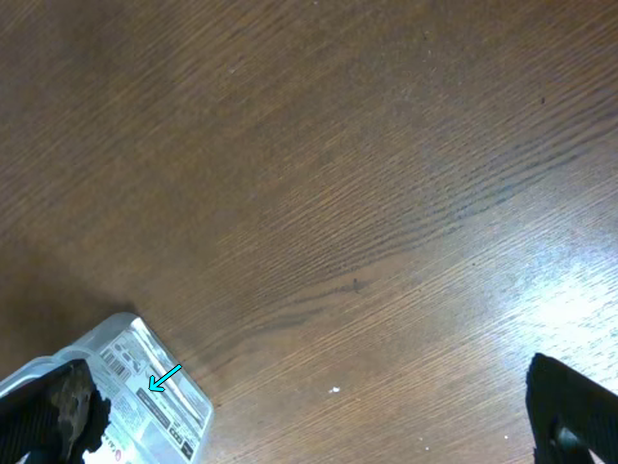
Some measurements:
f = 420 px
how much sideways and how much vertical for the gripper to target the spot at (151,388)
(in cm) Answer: 9.4 centimetres left; 13.4 centimetres down
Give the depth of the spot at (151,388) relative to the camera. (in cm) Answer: 27.0 centimetres
